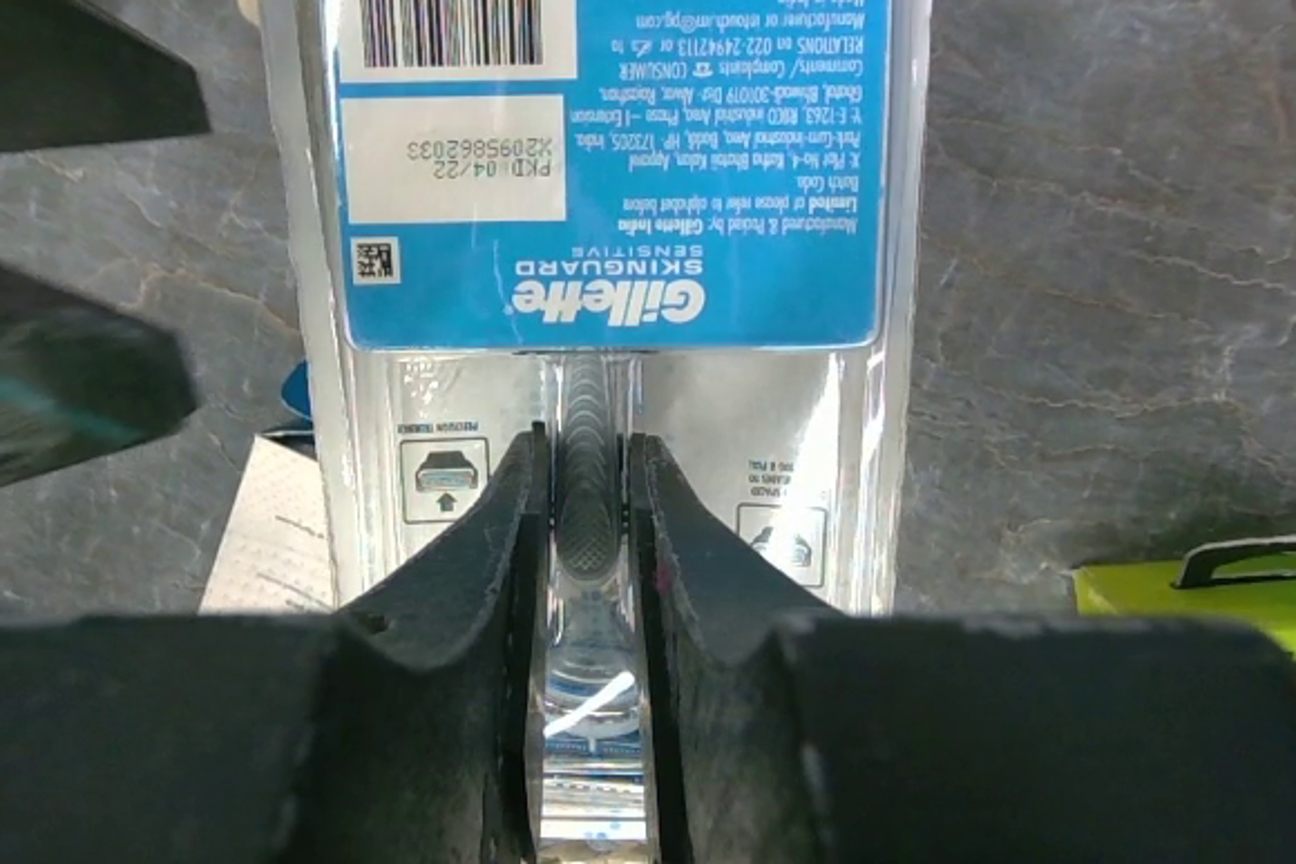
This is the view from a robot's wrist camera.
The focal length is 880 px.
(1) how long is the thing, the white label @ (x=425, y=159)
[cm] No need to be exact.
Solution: 3 cm
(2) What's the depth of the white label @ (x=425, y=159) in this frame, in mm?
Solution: 127 mm
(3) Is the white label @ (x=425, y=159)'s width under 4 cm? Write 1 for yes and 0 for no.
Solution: 1
